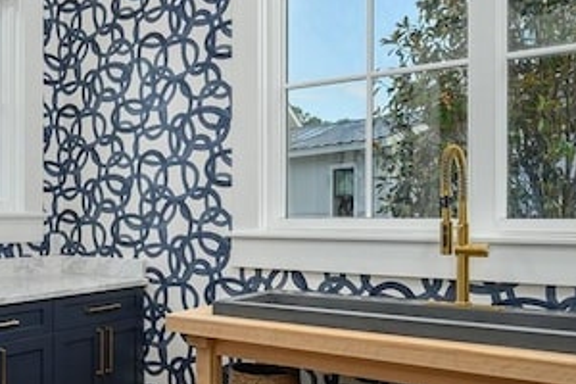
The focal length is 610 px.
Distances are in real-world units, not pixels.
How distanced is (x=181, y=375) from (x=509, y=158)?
5.40 ft

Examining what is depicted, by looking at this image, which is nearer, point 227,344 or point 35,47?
point 227,344

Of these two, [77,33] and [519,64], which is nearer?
[519,64]

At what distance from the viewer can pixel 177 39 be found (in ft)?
9.35

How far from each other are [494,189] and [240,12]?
4.09 feet

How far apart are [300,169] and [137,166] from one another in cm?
81

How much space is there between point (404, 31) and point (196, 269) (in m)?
1.30

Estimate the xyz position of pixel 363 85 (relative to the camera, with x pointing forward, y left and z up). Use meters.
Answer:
(2.56, -0.28, 0.41)

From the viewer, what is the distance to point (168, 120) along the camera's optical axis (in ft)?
9.37

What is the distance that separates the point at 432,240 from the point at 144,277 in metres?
1.35

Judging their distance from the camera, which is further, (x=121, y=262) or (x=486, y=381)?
(x=121, y=262)

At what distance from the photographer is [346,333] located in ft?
6.00

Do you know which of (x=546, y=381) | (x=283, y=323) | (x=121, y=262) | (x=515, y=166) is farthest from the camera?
(x=121, y=262)

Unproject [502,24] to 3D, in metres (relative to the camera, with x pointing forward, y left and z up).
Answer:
(2.30, -0.71, 0.56)

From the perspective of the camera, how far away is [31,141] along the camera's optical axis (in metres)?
2.97

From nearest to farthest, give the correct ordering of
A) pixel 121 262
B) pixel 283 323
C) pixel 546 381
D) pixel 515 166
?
pixel 546 381
pixel 283 323
pixel 515 166
pixel 121 262

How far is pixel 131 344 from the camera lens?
111 inches

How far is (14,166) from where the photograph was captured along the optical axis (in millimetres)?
2943

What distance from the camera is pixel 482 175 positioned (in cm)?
228

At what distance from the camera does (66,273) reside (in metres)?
3.04

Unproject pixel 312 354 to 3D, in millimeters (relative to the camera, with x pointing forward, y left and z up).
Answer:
(1884, -66, -499)

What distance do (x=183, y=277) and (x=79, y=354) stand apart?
1.92ft

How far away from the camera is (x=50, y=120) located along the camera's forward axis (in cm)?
309
